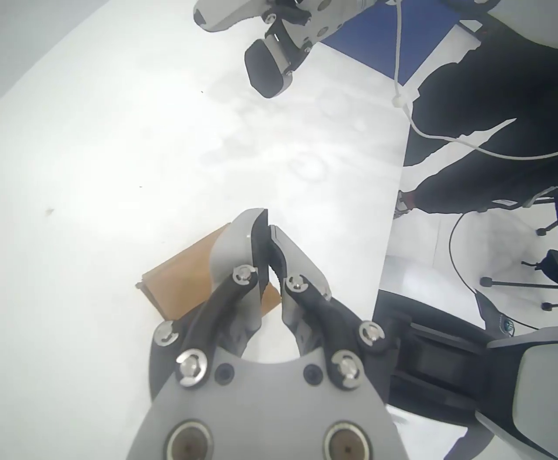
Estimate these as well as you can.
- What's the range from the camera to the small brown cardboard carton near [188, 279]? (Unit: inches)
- 6.3 in
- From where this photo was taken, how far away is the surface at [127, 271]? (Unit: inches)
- 9.1 in
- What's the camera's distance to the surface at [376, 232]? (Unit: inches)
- 11.8 in
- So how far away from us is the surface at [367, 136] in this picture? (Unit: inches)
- 13.5 in
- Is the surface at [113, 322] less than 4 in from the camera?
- nope
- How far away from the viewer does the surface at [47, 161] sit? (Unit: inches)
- 9.6 in
